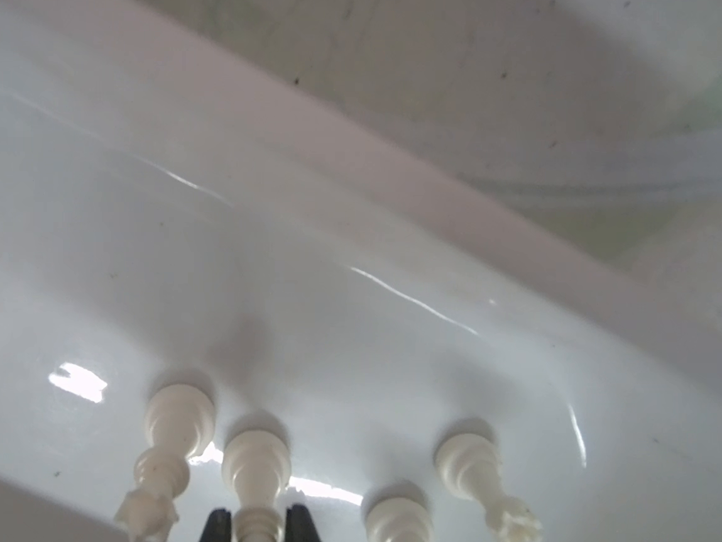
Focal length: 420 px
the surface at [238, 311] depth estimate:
109 mm
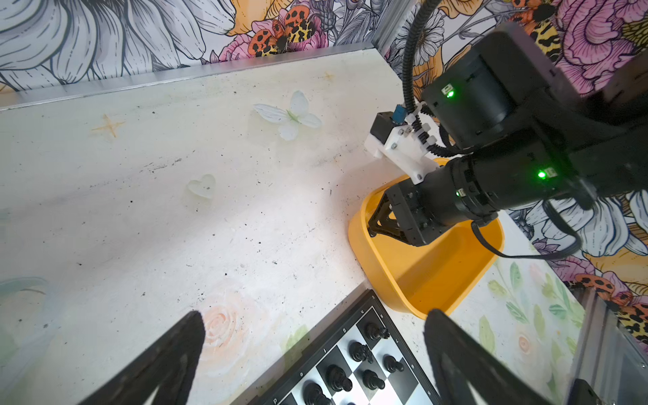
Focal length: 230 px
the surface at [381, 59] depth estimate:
576 mm
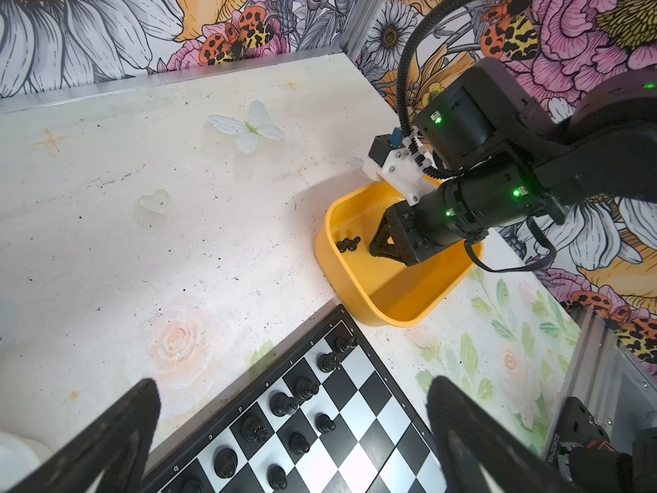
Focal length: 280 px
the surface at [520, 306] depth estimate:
525 mm
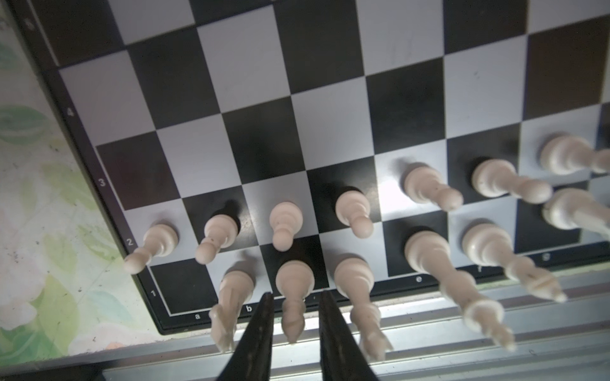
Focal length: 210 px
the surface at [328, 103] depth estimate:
93 mm
